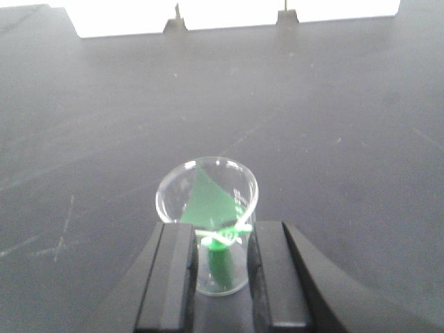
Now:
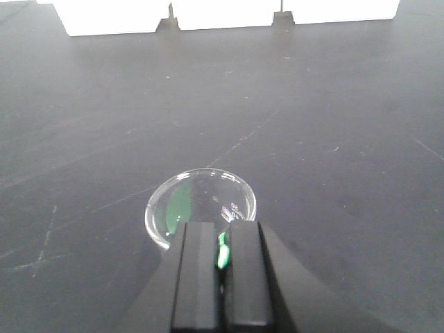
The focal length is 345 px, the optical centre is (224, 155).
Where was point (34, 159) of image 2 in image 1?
[51, 154]
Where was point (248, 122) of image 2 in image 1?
[253, 116]
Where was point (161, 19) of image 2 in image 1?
[168, 20]
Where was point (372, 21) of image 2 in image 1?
[375, 17]
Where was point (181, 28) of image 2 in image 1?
[188, 28]
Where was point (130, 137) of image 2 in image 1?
[141, 132]
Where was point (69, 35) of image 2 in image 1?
[80, 36]
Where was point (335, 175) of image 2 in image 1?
[337, 164]
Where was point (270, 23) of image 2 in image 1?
[274, 22]
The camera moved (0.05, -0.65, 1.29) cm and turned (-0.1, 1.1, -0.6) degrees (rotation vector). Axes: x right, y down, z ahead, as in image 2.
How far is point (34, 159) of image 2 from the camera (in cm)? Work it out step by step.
Same point in image 1: (51, 154)
Lens distortion: small
Without the rotation = (51, 154) rotated by (0.1, -1.1, 0.6) degrees = (43, 152)
Shift in x = 43 - 34 = 9 px, too small to triangulate
Depth by eye ≈ 28.7 cm
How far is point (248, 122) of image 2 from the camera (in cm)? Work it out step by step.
Same point in image 1: (253, 116)
Lens distortion: small
Without the rotation = (253, 116) rotated by (0.1, -1.1, 0.6) degrees = (247, 116)
Shift in y = 116 - 122 = -6 px, too small to triangulate
Depth by eye ≈ 30.4 cm
